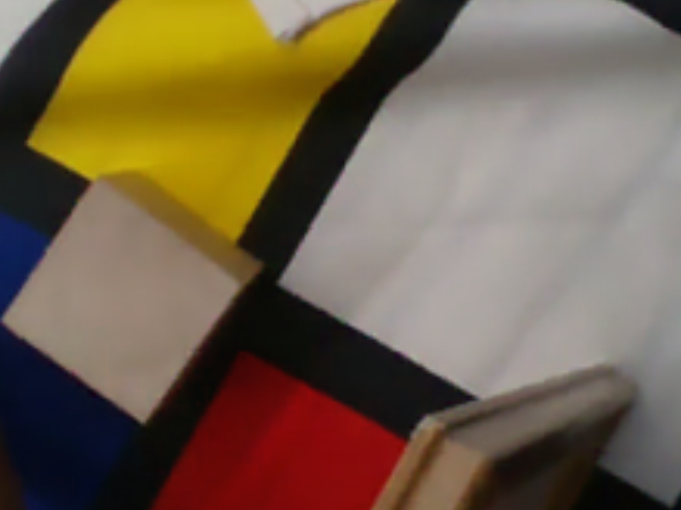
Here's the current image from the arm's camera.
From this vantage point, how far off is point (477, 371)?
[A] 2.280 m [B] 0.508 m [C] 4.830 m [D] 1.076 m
B
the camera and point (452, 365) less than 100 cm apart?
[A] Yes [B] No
A
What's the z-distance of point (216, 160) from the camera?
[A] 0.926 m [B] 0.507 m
B
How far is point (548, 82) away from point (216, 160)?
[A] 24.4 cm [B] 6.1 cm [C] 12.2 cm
C
